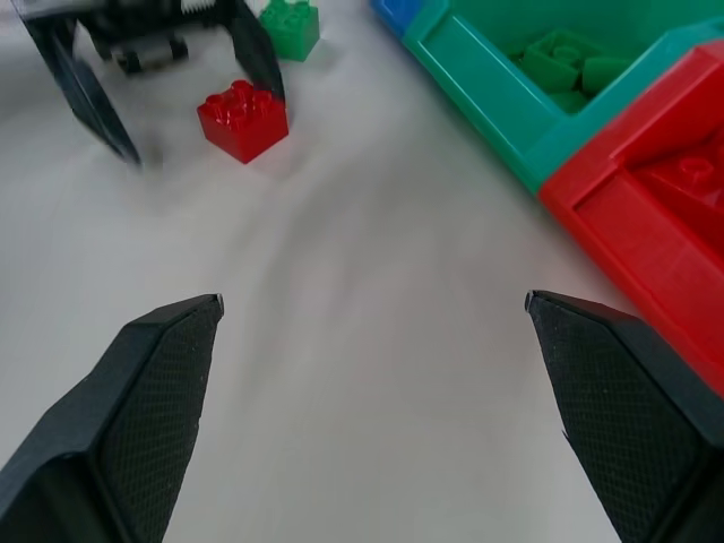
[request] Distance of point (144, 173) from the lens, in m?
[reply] 0.232 m
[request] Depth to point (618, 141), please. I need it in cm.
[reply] 16.2 cm
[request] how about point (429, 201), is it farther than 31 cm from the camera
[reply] no
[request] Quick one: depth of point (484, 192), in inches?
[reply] 8.6 in
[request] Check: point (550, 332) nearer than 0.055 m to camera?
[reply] no
